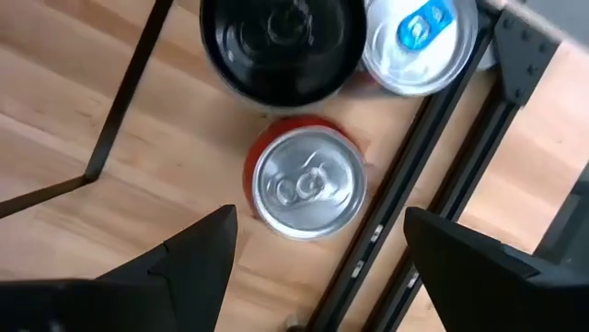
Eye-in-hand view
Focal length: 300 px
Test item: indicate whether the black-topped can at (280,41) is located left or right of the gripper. Left.
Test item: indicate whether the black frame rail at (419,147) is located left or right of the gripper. Right.
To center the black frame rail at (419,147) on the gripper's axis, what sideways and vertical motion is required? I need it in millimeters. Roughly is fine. Right: 95 mm, down: 22 mm.
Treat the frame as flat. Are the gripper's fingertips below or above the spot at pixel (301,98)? Below.
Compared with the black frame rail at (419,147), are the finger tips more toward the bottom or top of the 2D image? Bottom.
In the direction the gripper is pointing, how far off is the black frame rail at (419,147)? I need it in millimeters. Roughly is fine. About 159 mm.
